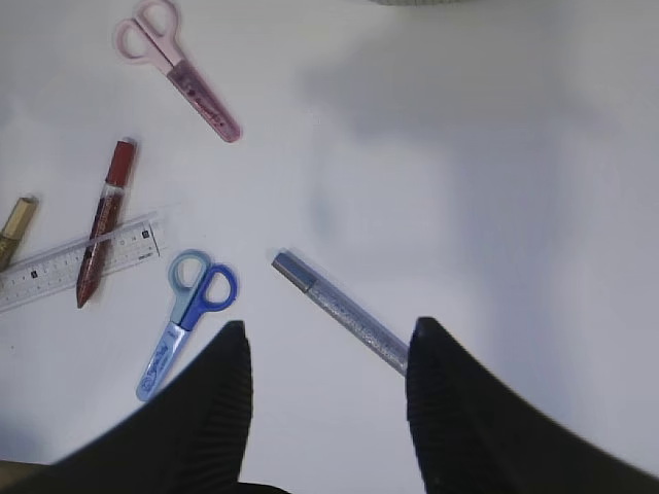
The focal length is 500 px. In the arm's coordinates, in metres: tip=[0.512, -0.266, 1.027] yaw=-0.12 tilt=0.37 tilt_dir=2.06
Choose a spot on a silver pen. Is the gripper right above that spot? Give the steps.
Silver pen: at (353, 318)
Where the gripper would land: (393, 224)
Offset right in the picture ≈ -0.026 m
Offset up in the picture ≈ -0.065 m
Picture right, in the arm's axes = (cos(yaw), sin(yaw)) = (cos(-0.12), sin(-0.12)) = (0.993, -0.120)
Picture up, in the arm's axes = (-sin(yaw), cos(yaw)) = (0.120, 0.993)
Move = offset right * picture right + offset up * picture up = -0.026 * (0.993, -0.120) + (-0.065) * (0.120, 0.993) = (-0.034, -0.061) m
New position = tip + move = (0.512, -0.266) + (-0.034, -0.061) = (0.478, -0.327) m
Distance to move = sqrt((-0.034)^2 + (-0.061)^2) = 0.070 m
Lined up (within 0.02 m)? 0.070 >= 0.02, so no
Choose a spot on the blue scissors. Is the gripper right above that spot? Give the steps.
Blue scissors: at (193, 303)
Where the gripper would land: (393, 224)
Offset right in the picture ≈ -0.148 m
Offset up in the picture ≈ -0.061 m
Picture right, in the arm's axes = (cos(yaw), sin(yaw)) = (cos(-0.12), sin(-0.12)) = (0.993, -0.120)
Picture up, in the arm's axes = (-sin(yaw), cos(yaw)) = (0.120, 0.993)
Move = offset right * picture right + offset up * picture up = -0.148 * (0.993, -0.120) + (-0.061) * (0.120, 0.993) = (-0.154, -0.043) m
New position = tip + move = (0.512, -0.266) + (-0.154, -0.043) = (0.358, -0.309) m
Distance to move = sqrt((-0.154)^2 + (-0.043)^2) = 0.160 m
Lined up (within 0.02 m)? 0.160 >= 0.02, so no
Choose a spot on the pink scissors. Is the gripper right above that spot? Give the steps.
Pink scissors: at (163, 54)
Where the gripper would land: (393, 224)
Offset right in the picture ≈ -0.172 m
Offset up in the picture ≈ 0.122 m
Picture right, in the arm's axes = (cos(yaw), sin(yaw)) = (cos(-0.12), sin(-0.12)) = (0.993, -0.120)
Picture up, in the arm's axes = (-sin(yaw), cos(yaw)) = (0.120, 0.993)
Move = offset right * picture right + offset up * picture up = -0.172 * (0.993, -0.120) + 0.122 * (0.120, 0.993) = (-0.156, 0.142) m
New position = tip + move = (0.512, -0.266) + (-0.156, 0.142) = (0.356, -0.124) m
Distance to move = sqrt((-0.156)^2 + 0.142^2) = 0.211 m
Lined up (within 0.02 m)? 0.211 >= 0.02, so no
